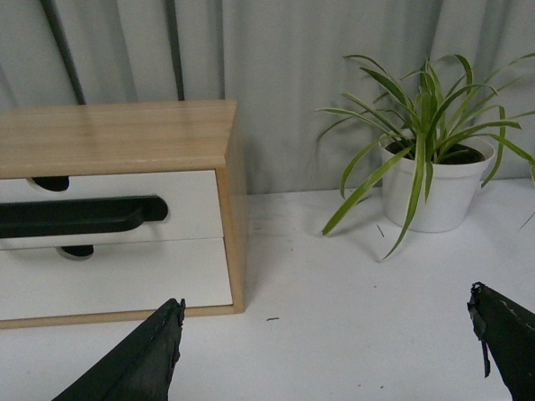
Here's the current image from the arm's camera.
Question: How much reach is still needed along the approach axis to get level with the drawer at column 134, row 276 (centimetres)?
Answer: 25 centimetres

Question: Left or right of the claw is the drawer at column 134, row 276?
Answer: left

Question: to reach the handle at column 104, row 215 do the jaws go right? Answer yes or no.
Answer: no

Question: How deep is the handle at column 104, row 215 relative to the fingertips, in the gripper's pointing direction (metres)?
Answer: 0.23 metres

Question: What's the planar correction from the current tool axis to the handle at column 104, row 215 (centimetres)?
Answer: 18 centimetres left; 10 centimetres down

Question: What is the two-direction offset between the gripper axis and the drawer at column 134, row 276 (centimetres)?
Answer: 18 centimetres left; 20 centimetres down

